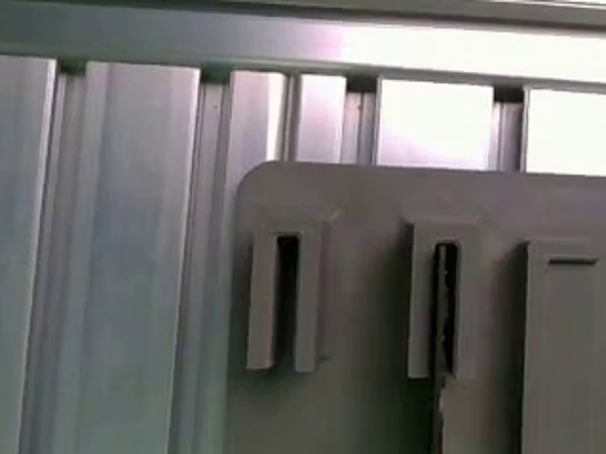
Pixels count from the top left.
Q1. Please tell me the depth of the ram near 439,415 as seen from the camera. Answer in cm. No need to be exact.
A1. 18 cm or so.

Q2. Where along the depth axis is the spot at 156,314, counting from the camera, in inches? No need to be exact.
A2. 8 in or so.

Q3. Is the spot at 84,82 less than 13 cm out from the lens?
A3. no

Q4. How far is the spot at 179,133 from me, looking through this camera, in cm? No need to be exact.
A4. Its depth is about 20 cm.

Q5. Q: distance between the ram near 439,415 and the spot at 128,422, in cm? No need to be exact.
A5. Around 8 cm, point to point.

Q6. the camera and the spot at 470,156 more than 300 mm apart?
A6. no

